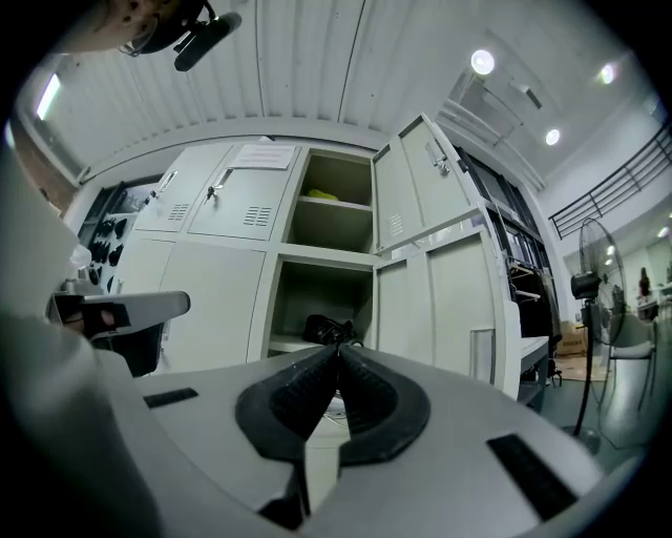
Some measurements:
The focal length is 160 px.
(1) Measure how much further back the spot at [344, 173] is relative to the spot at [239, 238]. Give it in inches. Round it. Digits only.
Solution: 10
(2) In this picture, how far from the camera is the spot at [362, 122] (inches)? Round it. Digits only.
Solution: 47
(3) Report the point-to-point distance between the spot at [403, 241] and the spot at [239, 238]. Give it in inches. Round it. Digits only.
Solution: 16
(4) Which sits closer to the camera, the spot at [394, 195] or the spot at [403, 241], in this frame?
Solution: spot at [403, 241]
